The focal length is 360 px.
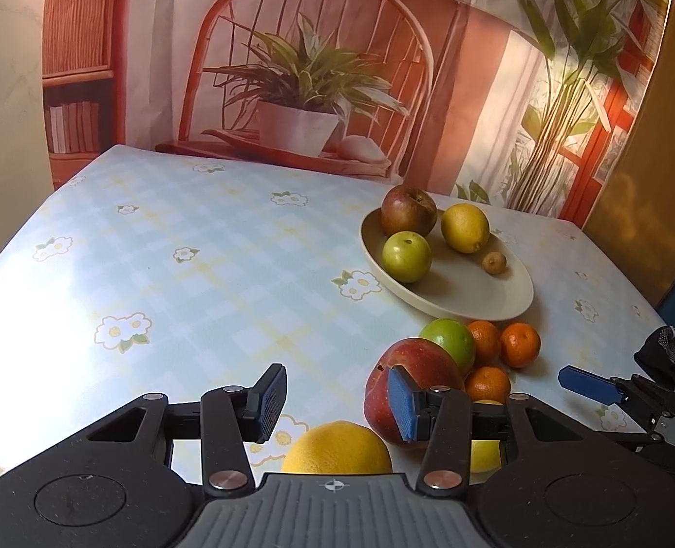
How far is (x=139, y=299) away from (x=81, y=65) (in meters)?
0.524

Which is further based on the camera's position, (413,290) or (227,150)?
(227,150)

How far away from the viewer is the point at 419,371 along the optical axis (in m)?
0.189

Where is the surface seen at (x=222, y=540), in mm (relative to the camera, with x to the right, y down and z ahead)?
(-18, 40, 42)

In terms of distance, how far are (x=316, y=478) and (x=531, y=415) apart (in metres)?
0.061

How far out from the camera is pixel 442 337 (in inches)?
9.53

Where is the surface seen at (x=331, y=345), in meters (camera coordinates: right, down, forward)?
(-0.005, 0.053, 0.269)

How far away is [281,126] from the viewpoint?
1.913 ft

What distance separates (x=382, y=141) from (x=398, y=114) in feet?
0.192

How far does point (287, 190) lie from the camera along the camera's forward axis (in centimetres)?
45.4

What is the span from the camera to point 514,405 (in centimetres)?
8.7

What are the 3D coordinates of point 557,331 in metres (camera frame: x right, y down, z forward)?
(0.239, 0.060, 0.342)

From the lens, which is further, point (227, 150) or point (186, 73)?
point (227, 150)

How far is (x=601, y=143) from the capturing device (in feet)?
2.025

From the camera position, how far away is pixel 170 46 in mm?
470

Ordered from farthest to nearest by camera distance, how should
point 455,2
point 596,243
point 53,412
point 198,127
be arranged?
point 596,243
point 198,127
point 455,2
point 53,412

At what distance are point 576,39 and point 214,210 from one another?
71.4 centimetres

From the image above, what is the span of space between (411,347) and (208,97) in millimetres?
547

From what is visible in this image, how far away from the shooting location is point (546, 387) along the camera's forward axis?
275mm

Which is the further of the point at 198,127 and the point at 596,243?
the point at 596,243

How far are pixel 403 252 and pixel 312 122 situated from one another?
0.367 m

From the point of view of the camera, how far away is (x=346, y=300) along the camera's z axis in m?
0.312

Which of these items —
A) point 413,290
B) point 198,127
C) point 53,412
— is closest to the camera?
point 53,412
